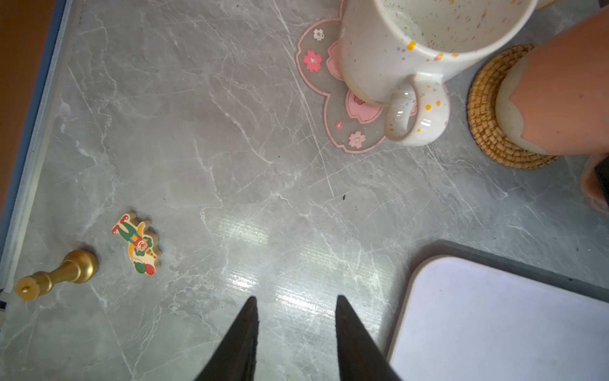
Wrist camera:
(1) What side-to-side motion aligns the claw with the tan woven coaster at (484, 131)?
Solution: 175mm right
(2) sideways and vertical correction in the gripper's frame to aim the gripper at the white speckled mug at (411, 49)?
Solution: 57mm right, 97mm up
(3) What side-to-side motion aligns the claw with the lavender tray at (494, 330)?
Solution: 194mm right
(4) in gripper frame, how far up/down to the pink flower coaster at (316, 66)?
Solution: 93mm up
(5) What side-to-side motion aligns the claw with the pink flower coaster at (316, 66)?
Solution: 17mm right
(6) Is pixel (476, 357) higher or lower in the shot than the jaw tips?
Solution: Lower
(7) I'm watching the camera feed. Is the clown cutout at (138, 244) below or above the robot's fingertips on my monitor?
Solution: Above
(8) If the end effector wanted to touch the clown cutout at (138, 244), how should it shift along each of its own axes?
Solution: 148mm left, 45mm down, 92mm forward
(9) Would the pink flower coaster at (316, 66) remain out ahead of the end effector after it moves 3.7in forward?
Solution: Yes
